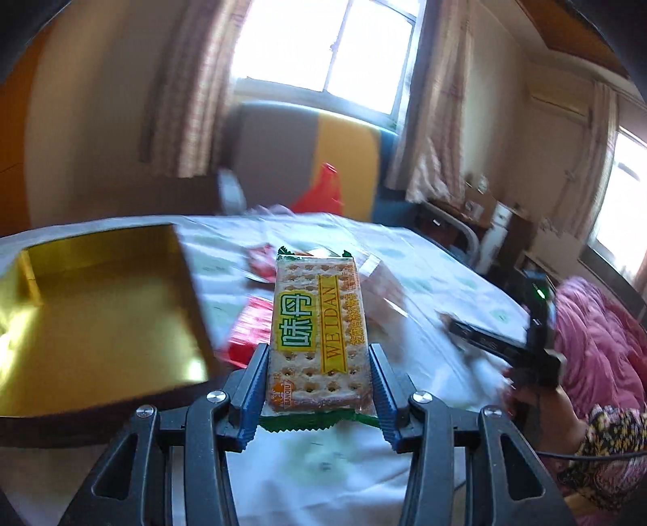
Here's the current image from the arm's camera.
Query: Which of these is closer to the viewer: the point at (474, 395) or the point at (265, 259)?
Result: I'd say the point at (474, 395).
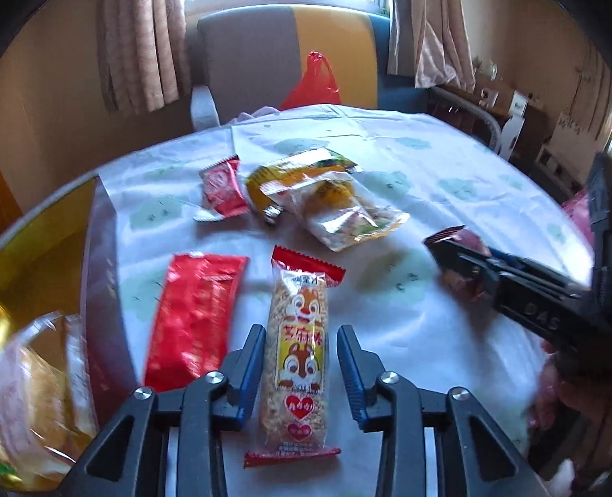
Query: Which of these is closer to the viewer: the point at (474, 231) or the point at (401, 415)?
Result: I'd say the point at (401, 415).
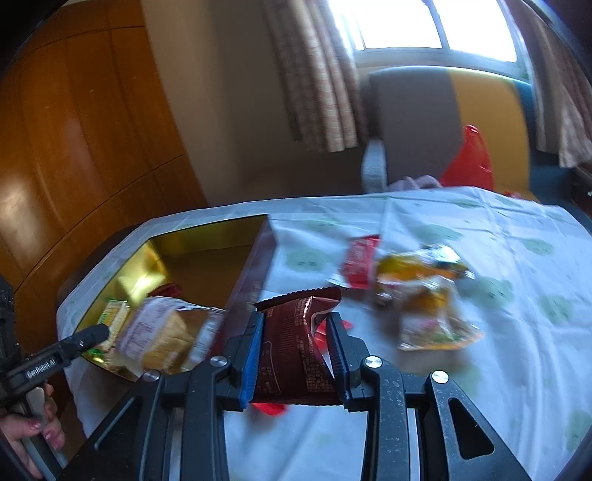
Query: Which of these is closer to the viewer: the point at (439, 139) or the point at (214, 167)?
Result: I'd say the point at (439, 139).
